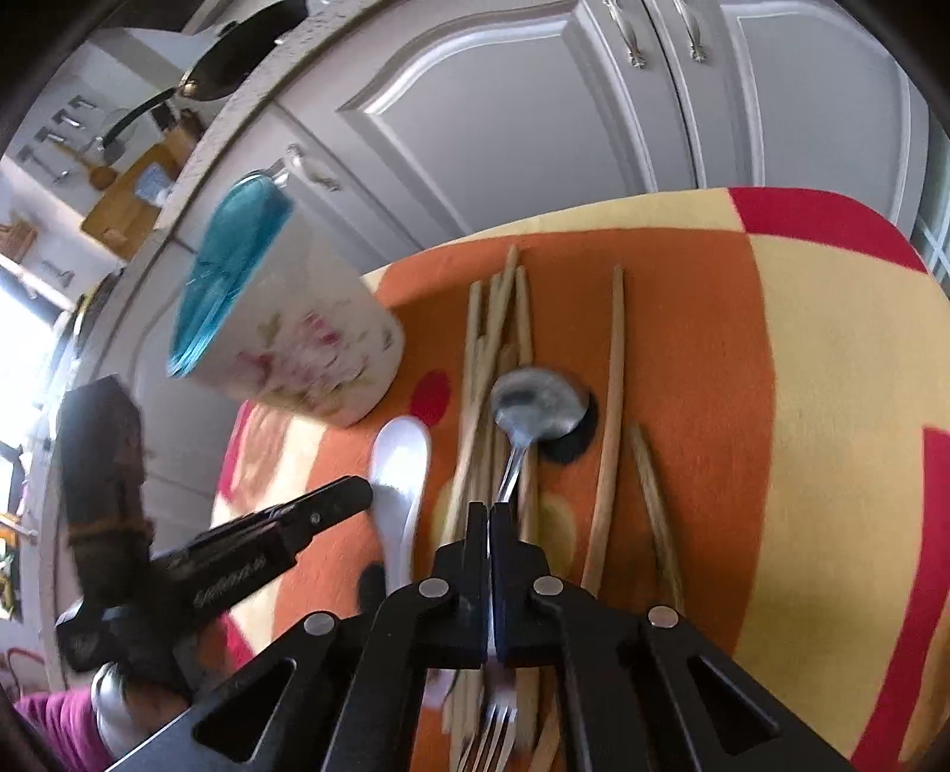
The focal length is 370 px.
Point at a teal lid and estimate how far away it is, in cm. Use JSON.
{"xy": [249, 218], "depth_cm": 17.5}
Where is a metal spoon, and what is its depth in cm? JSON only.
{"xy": [535, 403], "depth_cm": 15.0}
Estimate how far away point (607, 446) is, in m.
0.137
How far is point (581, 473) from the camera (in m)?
0.142
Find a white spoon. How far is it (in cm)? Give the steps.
Pixel: (401, 449)
Opposite edges: (383, 567), (406, 415)
Size in the image = √((406 − 383)² + (567 − 415)²) = 154 px
Real size ≈ 8.2 cm
Depth = focal length × real size / size in the image = 370 × 8.2 / 154 = 19.7 cm
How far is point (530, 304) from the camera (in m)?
0.188
